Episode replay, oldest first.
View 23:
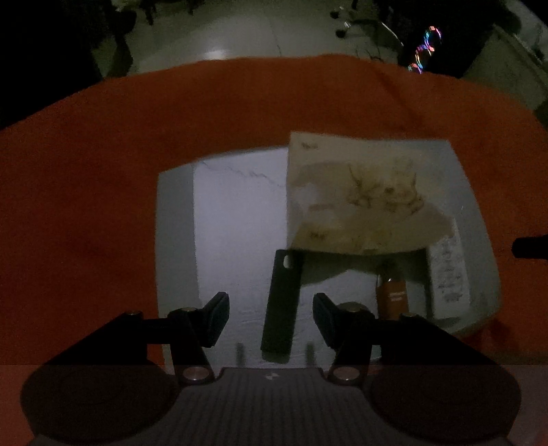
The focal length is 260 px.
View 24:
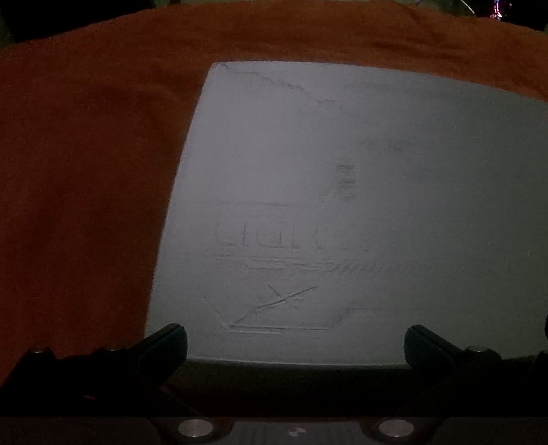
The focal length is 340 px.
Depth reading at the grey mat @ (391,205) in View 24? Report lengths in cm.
19.9
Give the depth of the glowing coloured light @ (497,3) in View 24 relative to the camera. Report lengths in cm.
93.8
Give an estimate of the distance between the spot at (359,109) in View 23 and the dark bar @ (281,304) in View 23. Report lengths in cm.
29.6
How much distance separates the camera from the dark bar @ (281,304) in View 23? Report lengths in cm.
21.7
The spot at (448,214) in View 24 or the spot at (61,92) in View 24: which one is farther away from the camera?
spot at (61,92) in View 24
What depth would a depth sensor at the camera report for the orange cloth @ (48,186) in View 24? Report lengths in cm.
42.6
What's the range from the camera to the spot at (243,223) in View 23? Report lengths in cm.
25.8
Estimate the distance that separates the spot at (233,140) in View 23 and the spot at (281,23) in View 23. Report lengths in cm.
148.6
